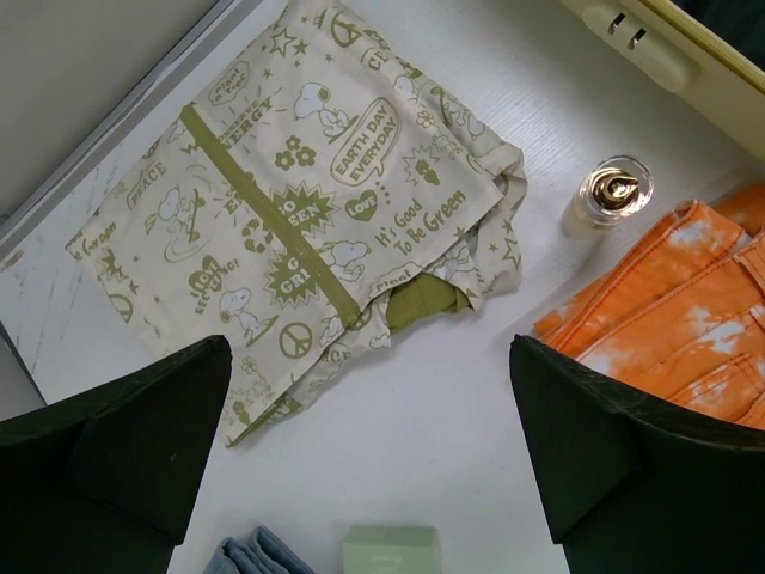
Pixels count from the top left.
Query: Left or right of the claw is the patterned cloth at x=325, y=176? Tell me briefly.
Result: Left, that's it.
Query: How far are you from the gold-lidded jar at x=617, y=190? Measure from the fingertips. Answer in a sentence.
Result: I'd put it at 19.5cm.
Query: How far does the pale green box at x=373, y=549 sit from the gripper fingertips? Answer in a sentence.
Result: I'd put it at 30.6cm.
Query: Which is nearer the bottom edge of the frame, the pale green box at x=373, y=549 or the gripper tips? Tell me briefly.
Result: The pale green box at x=373, y=549 is closer to the bottom edge than the gripper tips.
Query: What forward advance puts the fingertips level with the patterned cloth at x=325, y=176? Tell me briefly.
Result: 24.5cm in the pointing direction.
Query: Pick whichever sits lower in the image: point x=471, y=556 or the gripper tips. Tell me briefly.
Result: Point x=471, y=556 is lower in the image.
